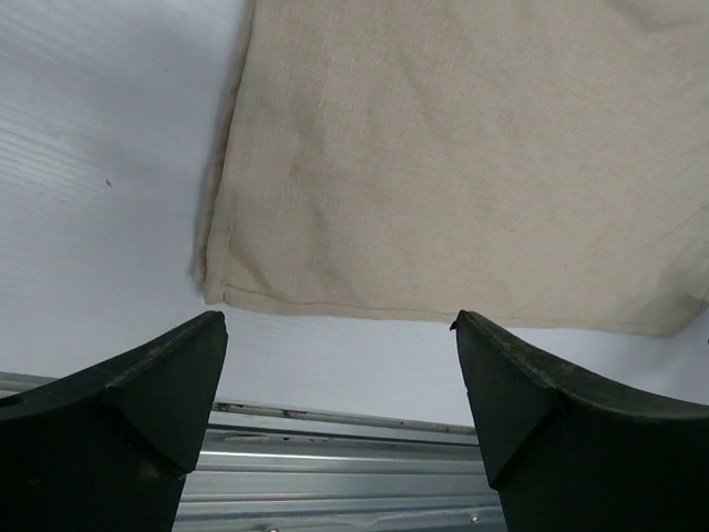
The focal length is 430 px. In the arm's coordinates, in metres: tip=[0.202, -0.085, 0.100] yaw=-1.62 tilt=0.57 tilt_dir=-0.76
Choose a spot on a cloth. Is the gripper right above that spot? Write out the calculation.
Cloth: at (432, 160)
Going straight down, the gripper lands at: (277, 229)
Offset right in the picture ≈ 0.092 m
Offset up in the picture ≈ 0.028 m
Picture right, in the arm's axes = (cos(yaw), sin(yaw)) = (cos(-1.62), sin(-1.62)) = (-0.049, -0.999)
Picture up, in the arm's axes = (-sin(yaw), cos(yaw)) = (0.999, -0.049)
Move = offset right × picture right + offset up × picture up = 0.092 × (-0.049, -0.999) + 0.028 × (0.999, -0.049) = (0.023, -0.093) m
Target = tip + move = (0.202, -0.085) + (0.023, -0.093) = (0.225, -0.178) m
Length of the move = √(0.023² + (-0.093)²) = 0.096 m
Lined up (within 0.02 m)? 0.096 ≥ 0.02, so no
